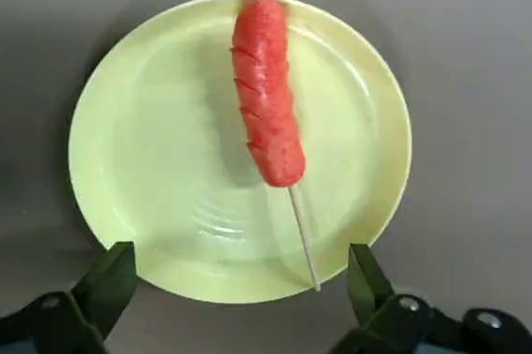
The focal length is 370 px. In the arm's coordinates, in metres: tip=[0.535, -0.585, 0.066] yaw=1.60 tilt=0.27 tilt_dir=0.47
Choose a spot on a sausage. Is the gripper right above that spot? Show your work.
Sausage: at (270, 95)
Spot straight below the gripper: (237, 178)
Error right in the image ≈ 0.017 m
Error up in the image ≈ 0.058 m
Image right, in the arm's axes = (cos(yaw), sin(yaw)) = (cos(1.60), sin(1.60)) = (-0.029, 1.000)
Image up, in the arm's axes = (-sin(yaw), cos(yaw)) = (-1.000, -0.029)
Move = error right × image right + error up × image up = 0.017 × (-0.029, 1.000) + 0.058 × (-1.000, -0.029) = (-0.058, 0.015) m
New position = tip + move = (0.535, -0.585) + (-0.058, 0.015) = (0.477, -0.570) m
Length of the move = √((-0.058)² + 0.015²) = 0.060 m
Lined up (within 0.02 m)? 0.060 ≥ 0.02, so no
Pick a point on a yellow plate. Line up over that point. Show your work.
Yellow plate: at (172, 214)
Spot straight below the gripper: (237, 178)
Error right in the image ≈ -0.041 m
Error up in the image ≈ -0.020 m
Image right, in the arm's axes = (cos(yaw), sin(yaw)) = (cos(1.60), sin(1.60)) = (-0.029, 1.000)
Image up, in the arm's axes = (-sin(yaw), cos(yaw)) = (-1.000, -0.029)
Move = error right × image right + error up × image up = -0.041 × (-0.029, 1.000) + (-0.020) × (-1.000, -0.029) = (0.021, -0.040) m
New position = tip + move = (0.535, -0.585) + (0.021, -0.040) = (0.556, -0.625) m
Length of the move = √(0.021² + (-0.040)²) = 0.045 m
Lined up already (within 0.02 m)? 0.045 ≥ 0.02, so no
